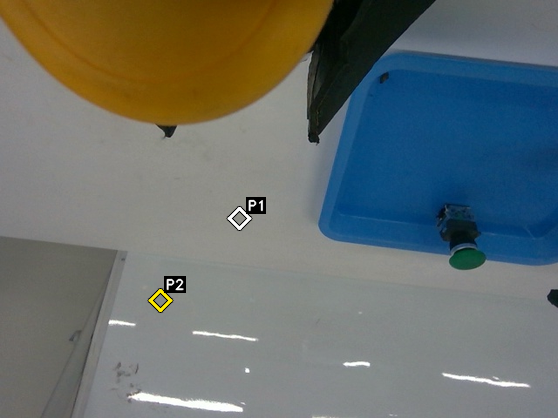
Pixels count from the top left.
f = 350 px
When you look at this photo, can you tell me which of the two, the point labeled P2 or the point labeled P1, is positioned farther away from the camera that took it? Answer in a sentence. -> Looking at the point labeled P2 and the point labeled P1, the one further back is the point labeled P2.
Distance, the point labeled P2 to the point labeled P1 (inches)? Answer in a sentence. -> The segment joining the point labeled P2 and the point labeled P1 has a length of 9.2 inches.
